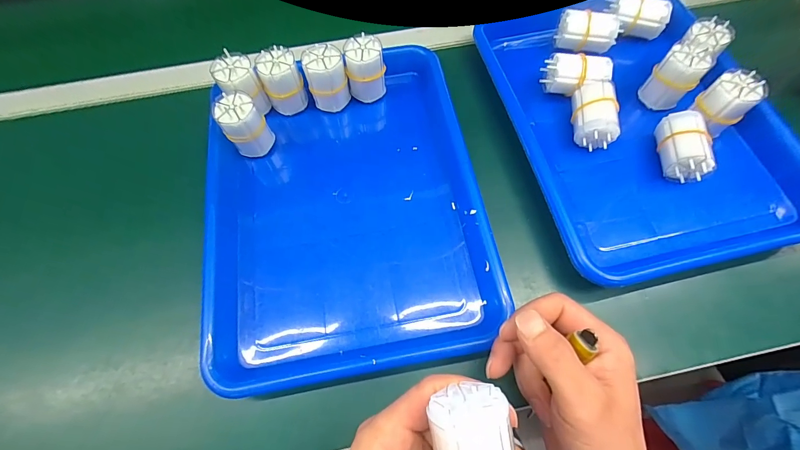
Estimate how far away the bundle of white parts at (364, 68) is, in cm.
38.2
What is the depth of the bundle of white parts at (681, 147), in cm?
34.0
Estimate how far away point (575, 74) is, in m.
0.355
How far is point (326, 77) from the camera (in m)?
0.355
